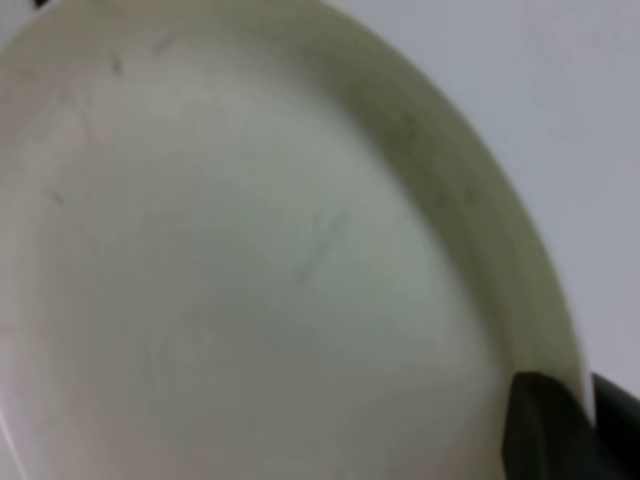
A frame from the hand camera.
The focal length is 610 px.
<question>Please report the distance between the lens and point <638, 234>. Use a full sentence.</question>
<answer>In camera coordinates, point <638, 234> has a depth of 24.8 cm.</answer>
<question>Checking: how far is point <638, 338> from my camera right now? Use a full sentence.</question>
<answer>Looking through the camera, point <638, 338> is about 25.5 cm away.</answer>
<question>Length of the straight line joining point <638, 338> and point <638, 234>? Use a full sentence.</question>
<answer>The 3D distance between point <638, 338> and point <638, 234> comes to 4.4 cm.</answer>
